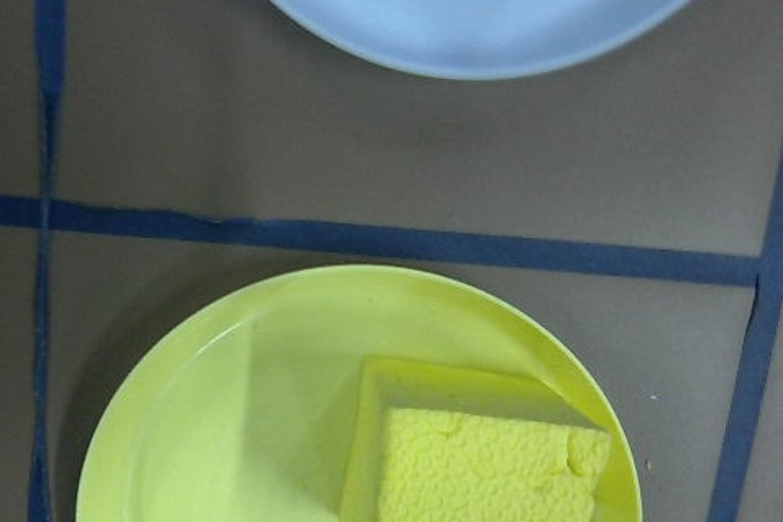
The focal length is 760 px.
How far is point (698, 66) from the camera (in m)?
0.237
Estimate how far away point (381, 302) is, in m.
0.251
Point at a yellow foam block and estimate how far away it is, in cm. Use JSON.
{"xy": [473, 465], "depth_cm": 20.9}
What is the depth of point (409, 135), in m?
0.245
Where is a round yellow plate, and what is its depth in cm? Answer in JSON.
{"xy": [214, 473], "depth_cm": 26.5}
